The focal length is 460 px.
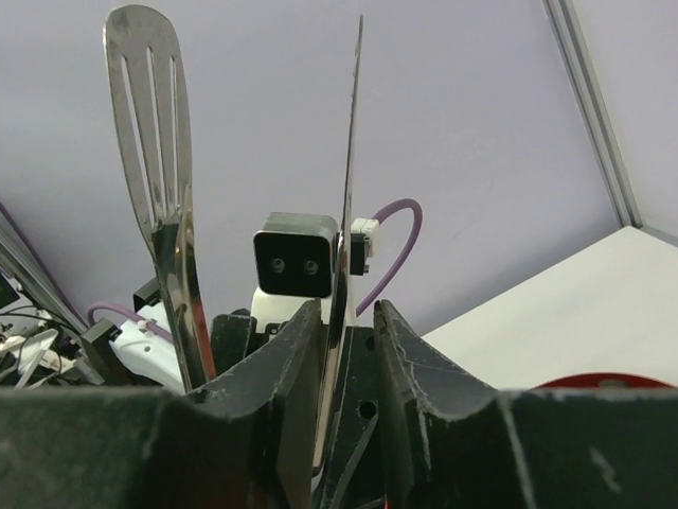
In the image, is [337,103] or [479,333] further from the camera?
[479,333]

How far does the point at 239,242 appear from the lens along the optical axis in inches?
33.53

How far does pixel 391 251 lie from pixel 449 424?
0.848 metres

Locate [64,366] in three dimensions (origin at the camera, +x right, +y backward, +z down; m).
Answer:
(-0.557, -0.939, 0.227)

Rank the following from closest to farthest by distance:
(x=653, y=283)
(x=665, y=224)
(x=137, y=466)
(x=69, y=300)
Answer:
(x=137, y=466) → (x=653, y=283) → (x=665, y=224) → (x=69, y=300)

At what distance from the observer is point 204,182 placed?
0.806 metres

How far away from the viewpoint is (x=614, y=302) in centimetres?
71.7

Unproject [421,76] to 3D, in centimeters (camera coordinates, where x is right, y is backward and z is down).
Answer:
(13.9, -76.9, -30.0)

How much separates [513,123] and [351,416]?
75.1 cm

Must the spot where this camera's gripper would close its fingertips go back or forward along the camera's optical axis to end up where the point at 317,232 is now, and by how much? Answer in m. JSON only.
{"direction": "forward", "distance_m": 0.088}

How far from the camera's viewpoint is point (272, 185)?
32.00 inches

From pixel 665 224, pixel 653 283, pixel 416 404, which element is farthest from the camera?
pixel 665 224

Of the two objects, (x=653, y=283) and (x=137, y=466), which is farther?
(x=653, y=283)

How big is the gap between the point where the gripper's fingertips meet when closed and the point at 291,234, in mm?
95

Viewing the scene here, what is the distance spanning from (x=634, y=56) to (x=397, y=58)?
351mm

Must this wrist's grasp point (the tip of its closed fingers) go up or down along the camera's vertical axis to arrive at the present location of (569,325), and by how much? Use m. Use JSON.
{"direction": "down", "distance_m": 0.097}

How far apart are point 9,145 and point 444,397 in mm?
911

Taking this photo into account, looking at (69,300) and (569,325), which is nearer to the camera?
(569,325)

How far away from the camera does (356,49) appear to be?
72.8cm

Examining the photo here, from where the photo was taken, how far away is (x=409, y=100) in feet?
2.562

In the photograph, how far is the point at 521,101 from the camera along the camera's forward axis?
79.6cm

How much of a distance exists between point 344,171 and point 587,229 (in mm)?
502

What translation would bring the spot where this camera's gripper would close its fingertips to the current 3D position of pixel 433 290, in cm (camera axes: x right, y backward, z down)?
(18.9, -77.0, 5.4)

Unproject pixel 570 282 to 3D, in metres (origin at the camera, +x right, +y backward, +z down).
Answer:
(0.417, -0.810, 0.050)

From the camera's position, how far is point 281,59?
0.743 metres

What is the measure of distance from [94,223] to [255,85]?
0.375 meters

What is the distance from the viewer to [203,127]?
772 millimetres
